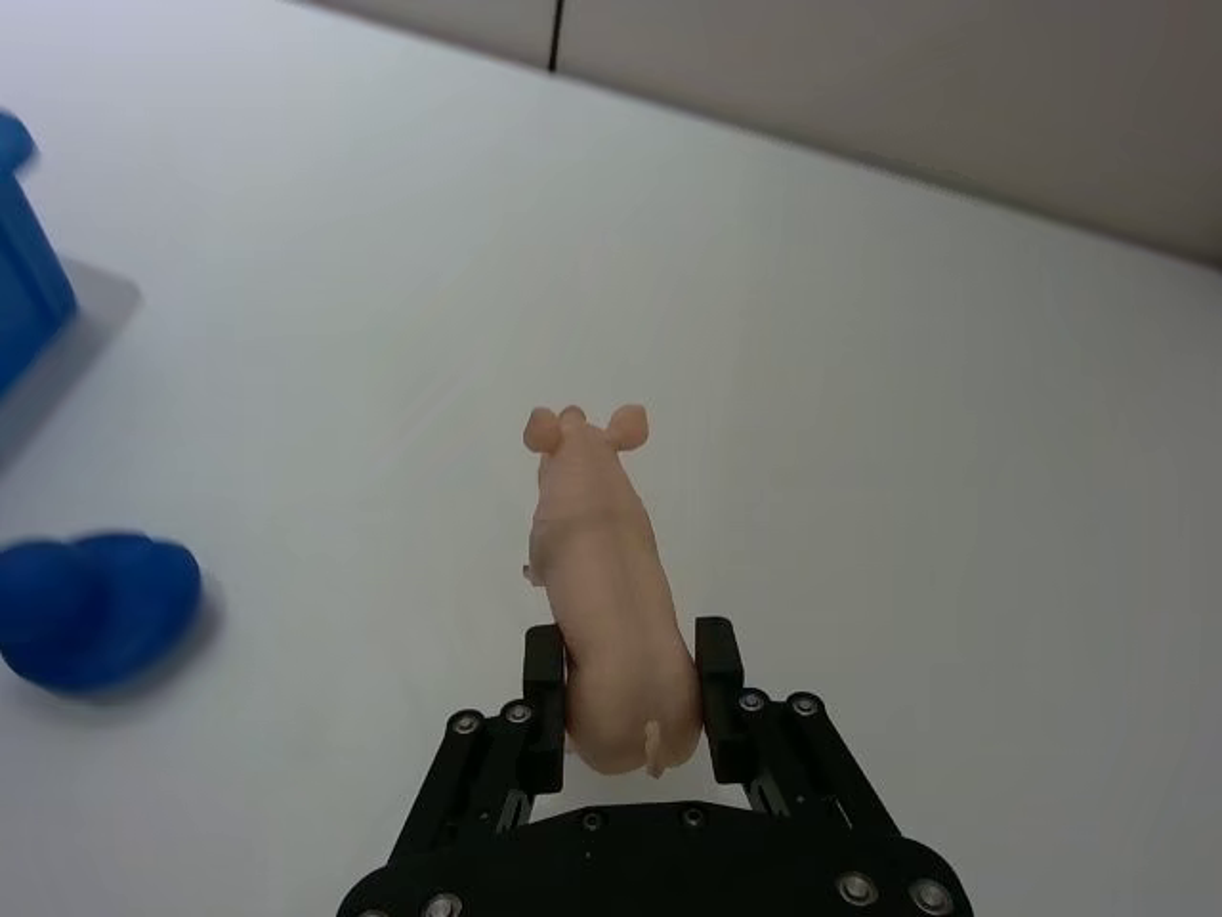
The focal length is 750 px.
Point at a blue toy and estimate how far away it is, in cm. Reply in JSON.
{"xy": [96, 610], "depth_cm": 19.8}
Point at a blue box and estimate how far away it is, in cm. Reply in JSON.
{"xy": [35, 291], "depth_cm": 25.6}
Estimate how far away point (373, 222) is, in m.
0.337
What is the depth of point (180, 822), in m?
0.196
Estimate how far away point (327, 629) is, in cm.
23.1
